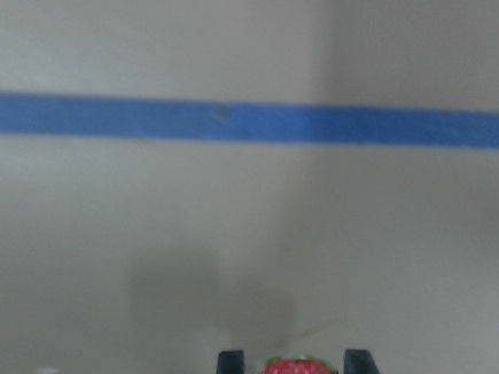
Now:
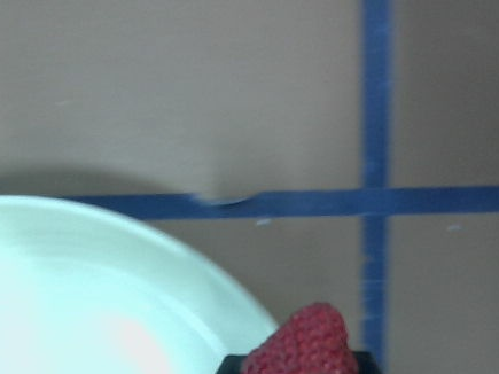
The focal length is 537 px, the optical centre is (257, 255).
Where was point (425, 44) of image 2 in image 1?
out of view
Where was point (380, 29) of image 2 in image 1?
out of view
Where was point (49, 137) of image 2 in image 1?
out of view
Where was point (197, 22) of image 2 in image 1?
out of view
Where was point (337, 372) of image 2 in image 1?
moved
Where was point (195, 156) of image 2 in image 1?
out of view
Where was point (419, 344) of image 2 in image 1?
out of view
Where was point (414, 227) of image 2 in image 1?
out of view
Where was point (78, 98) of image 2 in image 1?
out of view
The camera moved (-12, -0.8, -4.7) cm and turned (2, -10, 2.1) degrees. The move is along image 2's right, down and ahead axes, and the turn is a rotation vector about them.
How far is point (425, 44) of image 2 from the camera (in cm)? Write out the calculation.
Same point in image 1: out of view, so can't triangulate
Estimated depth ≈ 17.5 cm
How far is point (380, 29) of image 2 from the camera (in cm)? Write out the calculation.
Same point in image 1: out of view, so can't triangulate
Estimated depth ≈ 17.4 cm
